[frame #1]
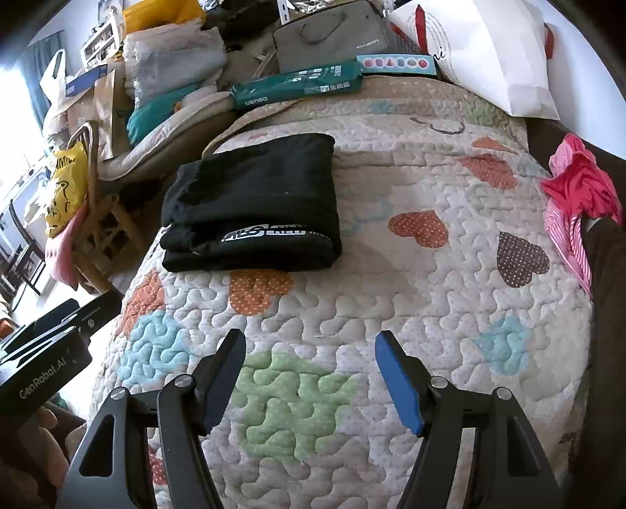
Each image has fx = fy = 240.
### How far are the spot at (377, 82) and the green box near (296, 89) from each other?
about 194 mm

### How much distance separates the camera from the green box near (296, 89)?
about 437 mm

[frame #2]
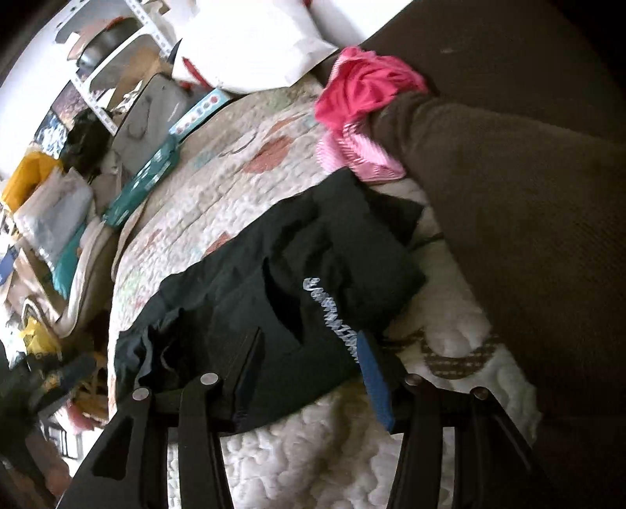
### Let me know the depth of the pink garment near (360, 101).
about 239 mm

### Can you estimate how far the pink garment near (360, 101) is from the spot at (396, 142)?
about 85 mm

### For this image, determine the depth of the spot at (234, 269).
about 223 mm

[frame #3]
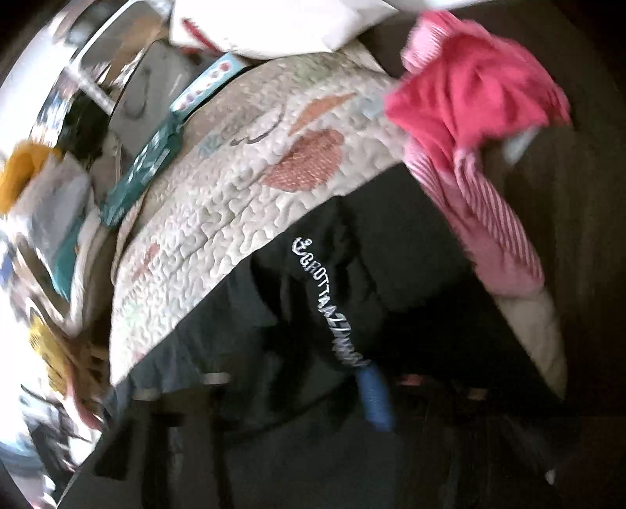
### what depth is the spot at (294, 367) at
about 122 mm

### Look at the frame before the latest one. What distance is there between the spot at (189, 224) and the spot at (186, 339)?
about 247 mm

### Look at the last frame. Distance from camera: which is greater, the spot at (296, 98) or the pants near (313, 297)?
the spot at (296, 98)

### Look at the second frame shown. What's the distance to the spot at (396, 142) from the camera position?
about 212 mm

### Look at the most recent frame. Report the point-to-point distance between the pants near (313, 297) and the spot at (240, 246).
about 166 mm

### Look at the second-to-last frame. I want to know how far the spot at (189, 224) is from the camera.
about 390 mm

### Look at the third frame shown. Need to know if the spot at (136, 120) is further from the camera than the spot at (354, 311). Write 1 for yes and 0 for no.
1

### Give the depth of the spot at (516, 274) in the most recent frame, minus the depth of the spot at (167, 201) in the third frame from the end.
-131 mm

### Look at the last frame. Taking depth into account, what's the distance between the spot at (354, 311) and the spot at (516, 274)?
about 105 mm

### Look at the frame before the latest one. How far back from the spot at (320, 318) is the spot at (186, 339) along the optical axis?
about 70 mm

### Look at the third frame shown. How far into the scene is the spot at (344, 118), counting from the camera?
about 230 mm

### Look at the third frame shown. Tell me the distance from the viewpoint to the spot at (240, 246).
about 245 mm

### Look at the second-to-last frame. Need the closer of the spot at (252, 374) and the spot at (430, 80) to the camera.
the spot at (252, 374)

